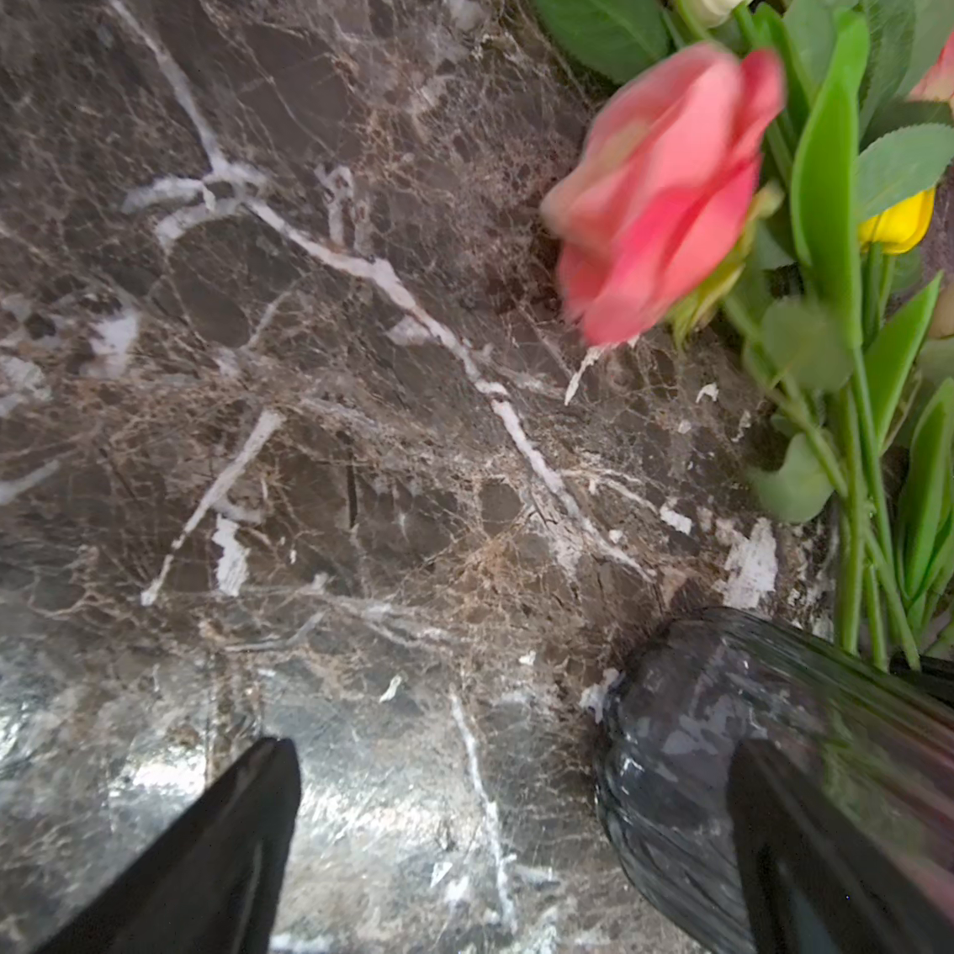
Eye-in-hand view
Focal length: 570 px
Judging by the image, how wide do you think the pink bloom at pixel <644, 212> is?
Options: 3 centimetres | 5 centimetres | 14 centimetres | 8 centimetres
-> 5 centimetres
Tell me how far it is between the yellow tulip at pixel <886, 233> and the pink bloom at pixel <644, 212>.
Options: 10 centimetres | 14 centimetres
-> 14 centimetres
